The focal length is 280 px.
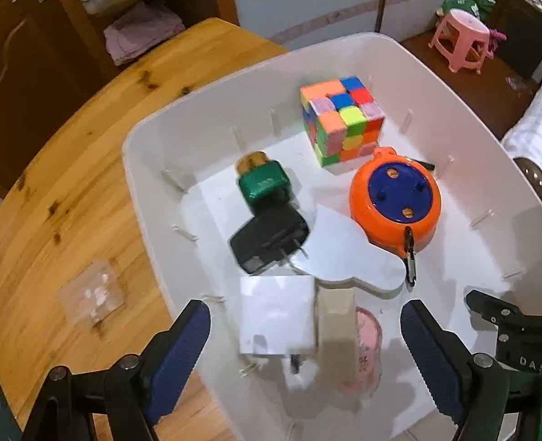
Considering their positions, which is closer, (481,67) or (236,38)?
(236,38)

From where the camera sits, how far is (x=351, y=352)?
0.15 metres

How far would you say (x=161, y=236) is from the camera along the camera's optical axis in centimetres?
17.8

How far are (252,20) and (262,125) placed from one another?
720 mm

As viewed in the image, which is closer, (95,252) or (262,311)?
(262,311)

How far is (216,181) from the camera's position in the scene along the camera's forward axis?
0.26m

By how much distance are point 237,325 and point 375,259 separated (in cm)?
12.1

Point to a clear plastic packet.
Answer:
(92, 296)

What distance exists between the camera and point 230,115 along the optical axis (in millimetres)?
226

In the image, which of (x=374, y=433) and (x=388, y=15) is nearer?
(x=374, y=433)

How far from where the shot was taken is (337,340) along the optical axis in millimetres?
152

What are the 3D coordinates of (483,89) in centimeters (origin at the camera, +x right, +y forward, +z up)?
(117.8, 110.8, 76.8)

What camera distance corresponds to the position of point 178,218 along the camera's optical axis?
0.771ft

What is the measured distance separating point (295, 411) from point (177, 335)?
152 mm

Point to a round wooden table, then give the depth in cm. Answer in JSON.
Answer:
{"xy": [76, 180], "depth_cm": 30.3}

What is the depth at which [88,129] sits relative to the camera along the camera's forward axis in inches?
13.22

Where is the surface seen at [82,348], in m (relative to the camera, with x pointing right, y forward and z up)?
(-0.207, 0.224, -0.132)

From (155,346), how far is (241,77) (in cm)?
19.4

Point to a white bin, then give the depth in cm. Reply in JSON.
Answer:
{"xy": [153, 180], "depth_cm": 21.1}

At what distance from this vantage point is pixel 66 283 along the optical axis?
0.25m
